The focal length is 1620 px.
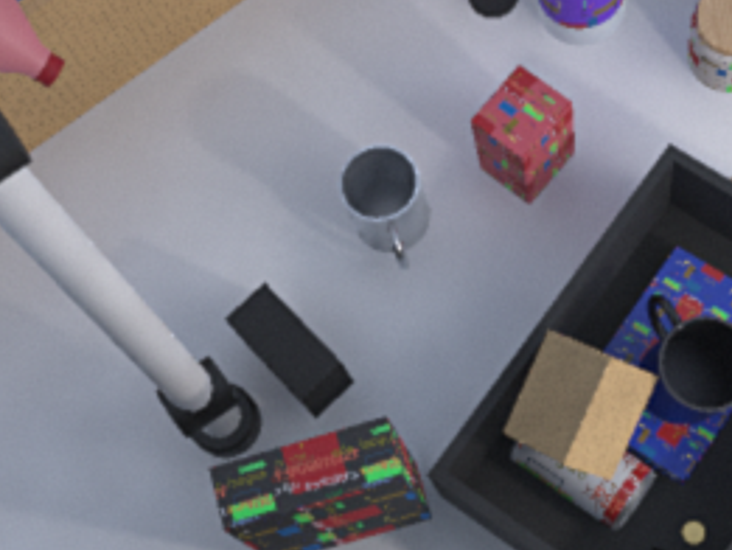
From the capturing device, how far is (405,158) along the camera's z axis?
5.165 feet

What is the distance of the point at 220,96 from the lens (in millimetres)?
1722

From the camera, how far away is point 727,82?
1613 mm

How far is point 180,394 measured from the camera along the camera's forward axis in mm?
1436

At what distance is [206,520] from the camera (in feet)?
5.216

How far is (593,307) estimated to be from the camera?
5.229 feet

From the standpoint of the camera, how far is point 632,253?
1.604 metres

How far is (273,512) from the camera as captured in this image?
1.353m

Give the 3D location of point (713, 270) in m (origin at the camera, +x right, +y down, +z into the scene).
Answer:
(0.330, -0.004, 1.557)

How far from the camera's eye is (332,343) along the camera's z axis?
5.330ft
